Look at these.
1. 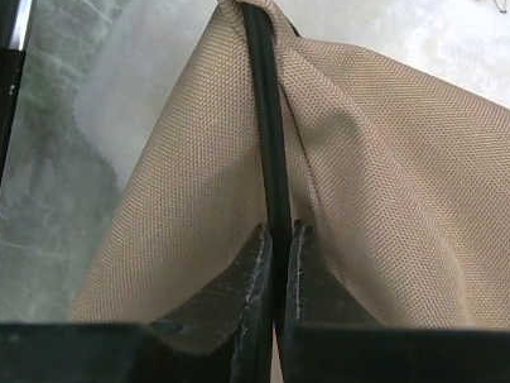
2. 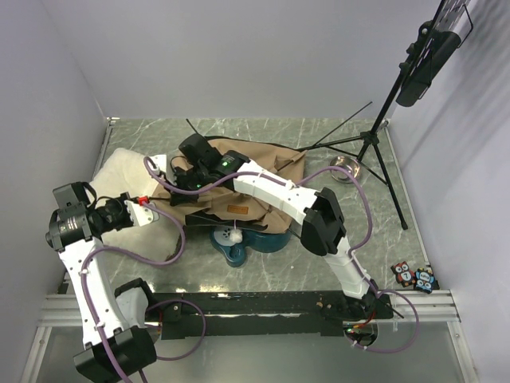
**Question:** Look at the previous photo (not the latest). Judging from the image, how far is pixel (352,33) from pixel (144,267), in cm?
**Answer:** I'd say 15 cm.

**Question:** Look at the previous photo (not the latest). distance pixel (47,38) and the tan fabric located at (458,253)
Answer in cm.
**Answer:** That's roughly 32 cm.

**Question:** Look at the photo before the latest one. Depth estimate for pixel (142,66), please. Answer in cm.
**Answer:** Its depth is about 23 cm.

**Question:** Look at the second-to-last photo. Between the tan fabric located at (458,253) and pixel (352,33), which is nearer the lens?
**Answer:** The tan fabric located at (458,253) is closer.

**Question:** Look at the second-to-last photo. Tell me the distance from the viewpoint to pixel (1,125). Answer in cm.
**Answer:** The depth is 35 cm.

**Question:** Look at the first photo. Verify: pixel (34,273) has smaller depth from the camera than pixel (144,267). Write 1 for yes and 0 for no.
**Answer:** 0

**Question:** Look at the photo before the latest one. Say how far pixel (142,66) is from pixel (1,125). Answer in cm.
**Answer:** About 17 cm.

